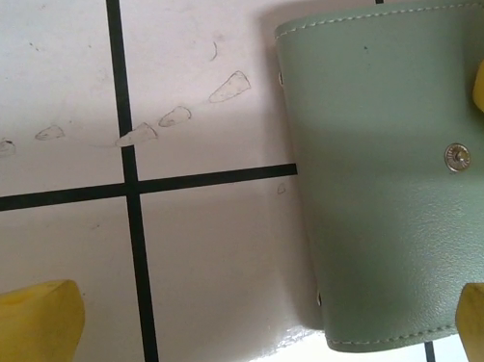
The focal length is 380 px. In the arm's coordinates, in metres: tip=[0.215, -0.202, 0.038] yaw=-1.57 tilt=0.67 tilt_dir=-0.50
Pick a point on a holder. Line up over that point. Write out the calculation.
Holder: at (396, 179)
Spot straight below the gripper: (235, 278)
Gap right in the picture ≈ 0.046 m
Gap up in the picture ≈ 0.032 m
Picture right, in the arm's axes = (cos(yaw), sin(yaw)) = (cos(-1.57), sin(-1.57)) = (0.001, -1.000)
Picture up, in the arm's axes = (-sin(yaw), cos(yaw)) = (1.000, 0.001)
Move = gap right · picture right + gap up · picture up = 0.046 · (0.001, -1.000) + 0.032 · (1.000, 0.001) = (0.032, -0.046) m
Target = tip + move = (0.215, -0.202) + (0.032, -0.046) = (0.247, -0.248) m
Length of the move = √(0.032² + (-0.046)²) = 0.056 m
Lined up already (within 0.02 m)? 0.056 ≥ 0.02, so no
